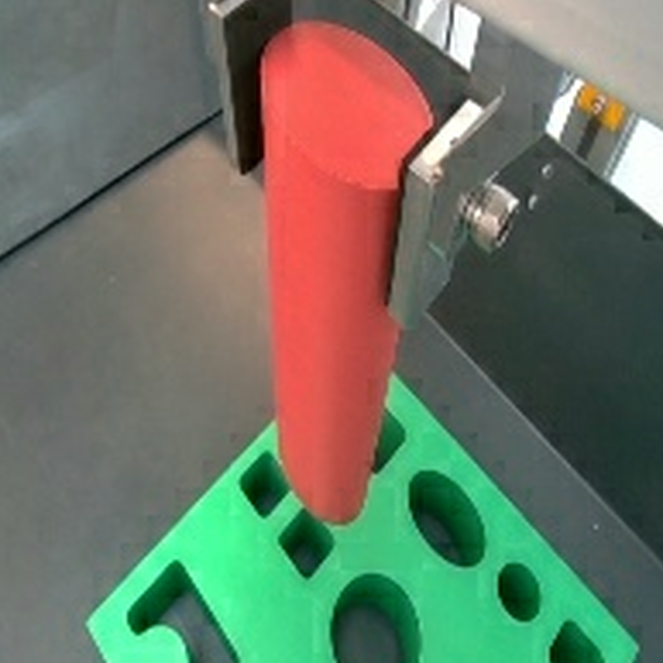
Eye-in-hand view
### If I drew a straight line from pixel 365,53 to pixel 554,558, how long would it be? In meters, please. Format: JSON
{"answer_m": 0.291}

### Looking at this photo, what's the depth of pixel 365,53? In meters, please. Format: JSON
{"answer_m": 0.141}

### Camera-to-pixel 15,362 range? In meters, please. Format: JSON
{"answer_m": 0.421}

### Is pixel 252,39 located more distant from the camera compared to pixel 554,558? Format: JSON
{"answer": false}

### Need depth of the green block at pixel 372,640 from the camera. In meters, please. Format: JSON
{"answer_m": 0.356}

